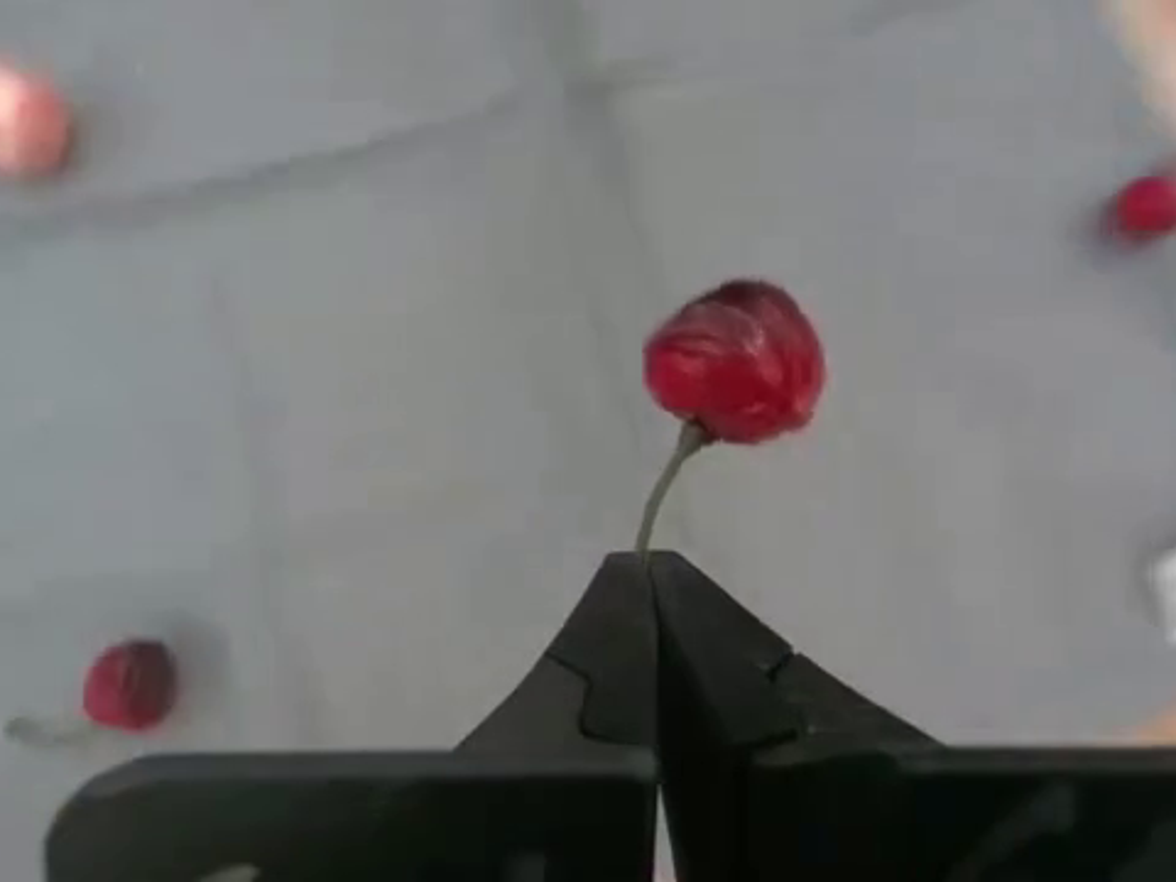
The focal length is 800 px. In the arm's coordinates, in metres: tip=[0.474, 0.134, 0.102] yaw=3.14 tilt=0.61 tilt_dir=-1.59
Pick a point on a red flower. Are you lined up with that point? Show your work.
Red flower: at (733, 361)
Where the gripper would land if lowered straight down: (600, 616)
Gap right in the image ≈ 0.011 m
Gap up in the image ≈ 0.027 m
Image right, in the arm's axes = (cos(yaw), sin(yaw)) = (cos(3.14), sin(3.14)) = (-1.000, 0.002)
Image up, in the arm's axes = (-sin(yaw), cos(yaw)) = (-0.002, -1.000)
Move = gap right × image right + gap up × image up = 0.011 × (-1.000, 0.002) + 0.027 × (-0.002, -1.000) = (-0.011, -0.027) m
Goal = tip + move = (0.474, 0.134) + (-0.011, -0.027) = (0.463, 0.107) m
Distance to move = √((-0.011)² + (-0.027)²) = 0.029 m
Lined up (within 0.02 m)? 0.029 ≥ 0.02, so no
